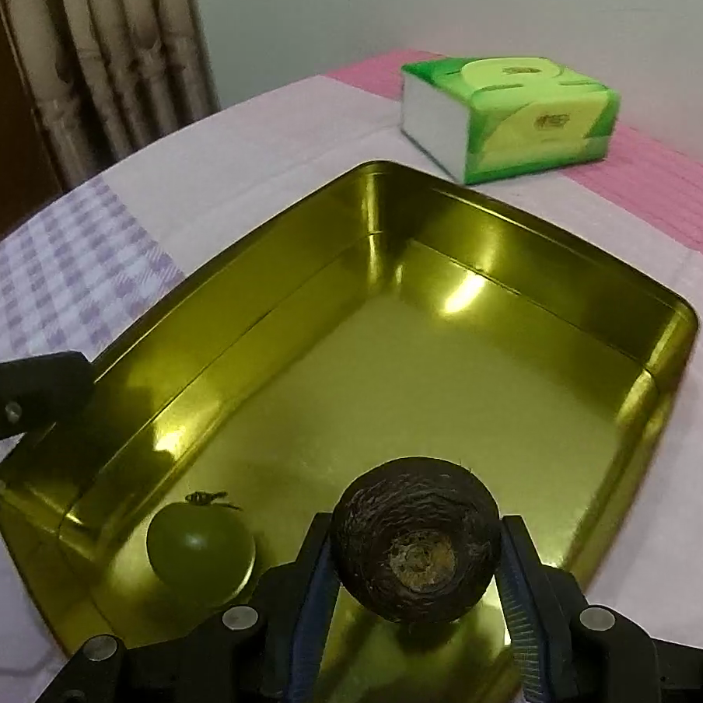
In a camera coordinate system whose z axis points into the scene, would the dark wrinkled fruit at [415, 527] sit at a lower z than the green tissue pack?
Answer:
Yes
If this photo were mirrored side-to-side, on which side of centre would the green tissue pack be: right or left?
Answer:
Left
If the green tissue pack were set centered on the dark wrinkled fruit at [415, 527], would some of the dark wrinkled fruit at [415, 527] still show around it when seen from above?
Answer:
No
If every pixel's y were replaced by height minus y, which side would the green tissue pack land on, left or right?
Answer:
Right
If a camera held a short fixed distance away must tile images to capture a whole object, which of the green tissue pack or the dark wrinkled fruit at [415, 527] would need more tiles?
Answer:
The green tissue pack
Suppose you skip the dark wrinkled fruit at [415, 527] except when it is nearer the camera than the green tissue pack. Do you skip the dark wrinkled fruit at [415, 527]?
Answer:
No
